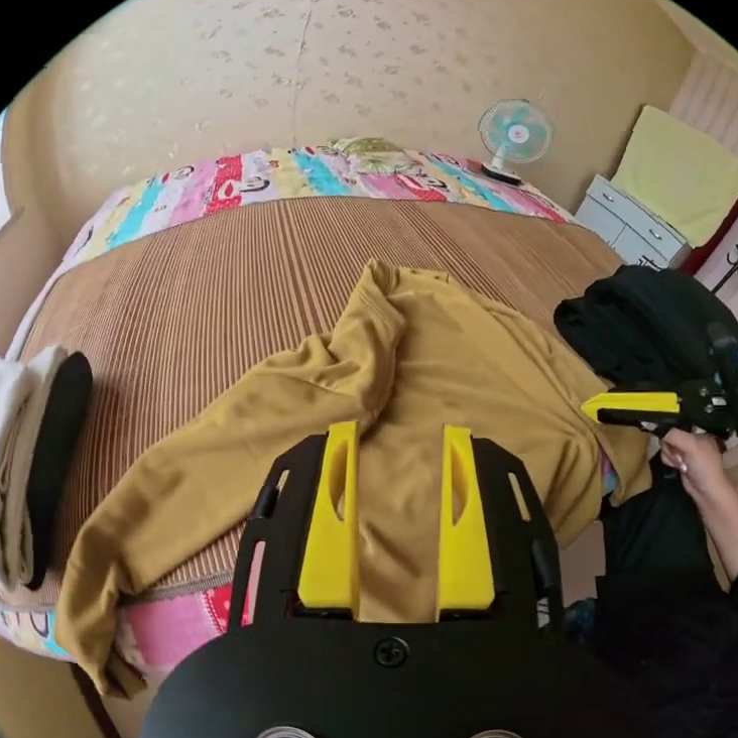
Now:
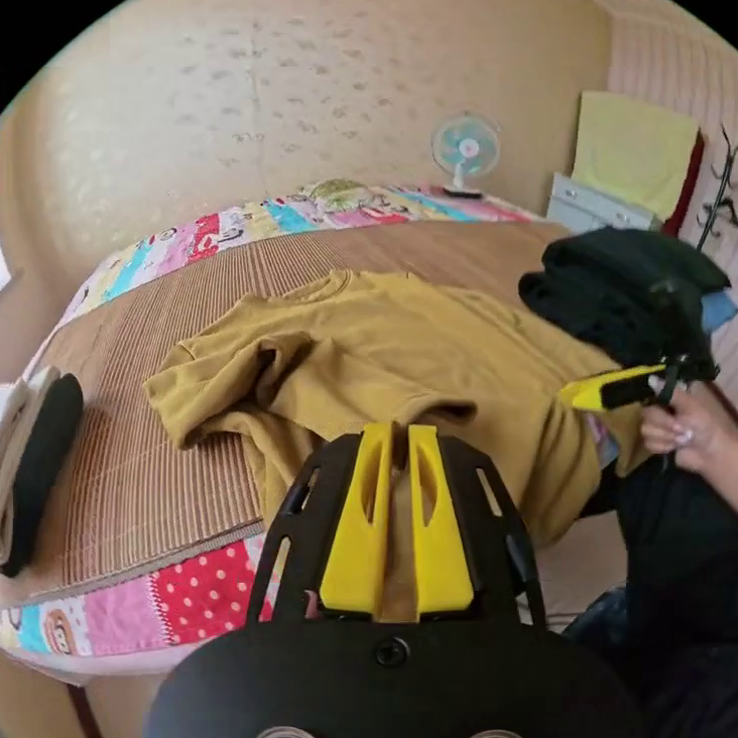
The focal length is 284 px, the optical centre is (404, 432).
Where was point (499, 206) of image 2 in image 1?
[536, 198]
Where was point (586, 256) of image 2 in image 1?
[629, 303]
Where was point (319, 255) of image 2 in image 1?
[353, 228]
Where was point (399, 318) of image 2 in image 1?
[442, 330]
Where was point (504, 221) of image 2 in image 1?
[540, 217]
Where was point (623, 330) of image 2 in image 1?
[642, 377]
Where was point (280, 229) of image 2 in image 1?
[310, 187]
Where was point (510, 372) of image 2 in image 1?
[539, 409]
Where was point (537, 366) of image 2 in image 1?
[563, 405]
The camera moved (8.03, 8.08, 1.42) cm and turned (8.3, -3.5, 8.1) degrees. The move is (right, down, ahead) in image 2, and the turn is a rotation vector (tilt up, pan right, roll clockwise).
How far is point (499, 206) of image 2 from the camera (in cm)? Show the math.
In image 1: (536, 198)
Lens distortion: too large to triangulate
Estimated depth ~ 125.0 cm
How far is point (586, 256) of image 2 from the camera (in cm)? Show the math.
In image 1: (629, 303)
Lens distortion: too large to triangulate
Estimated depth ~ 41.8 cm
